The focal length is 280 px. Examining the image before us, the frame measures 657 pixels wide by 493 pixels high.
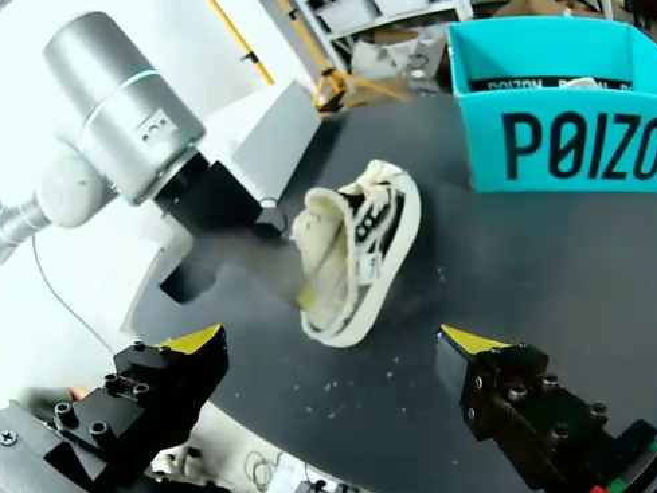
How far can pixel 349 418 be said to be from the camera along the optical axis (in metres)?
0.274

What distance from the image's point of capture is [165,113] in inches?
6.76

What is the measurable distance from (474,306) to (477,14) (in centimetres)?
221.3

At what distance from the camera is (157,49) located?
1.228 m

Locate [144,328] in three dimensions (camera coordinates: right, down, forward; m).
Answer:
(-0.458, 0.210, 0.582)

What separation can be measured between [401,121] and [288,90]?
26.1cm

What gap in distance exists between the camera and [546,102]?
0.642 feet

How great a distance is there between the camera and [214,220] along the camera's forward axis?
0.214m

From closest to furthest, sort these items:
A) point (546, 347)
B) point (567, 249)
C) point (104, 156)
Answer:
point (104, 156) < point (546, 347) < point (567, 249)

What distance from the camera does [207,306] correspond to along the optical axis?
0.496 m

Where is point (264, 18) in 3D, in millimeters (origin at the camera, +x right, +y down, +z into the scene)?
(-500, -1709, 1591)

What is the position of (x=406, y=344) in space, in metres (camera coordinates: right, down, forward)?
(0.085, 0.109, 0.294)

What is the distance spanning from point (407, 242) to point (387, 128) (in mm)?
292

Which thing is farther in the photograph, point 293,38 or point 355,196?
point 293,38

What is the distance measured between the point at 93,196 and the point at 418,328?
357 mm

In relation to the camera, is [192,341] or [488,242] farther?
[488,242]

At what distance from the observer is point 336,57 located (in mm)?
2118

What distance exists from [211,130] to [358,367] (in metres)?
0.793

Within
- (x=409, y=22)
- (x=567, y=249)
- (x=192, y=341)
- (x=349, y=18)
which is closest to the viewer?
(x=192, y=341)

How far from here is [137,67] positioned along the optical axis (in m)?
0.152

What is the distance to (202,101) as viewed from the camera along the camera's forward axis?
158.2 centimetres

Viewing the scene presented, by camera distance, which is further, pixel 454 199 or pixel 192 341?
pixel 454 199

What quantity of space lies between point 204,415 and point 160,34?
7.625 feet
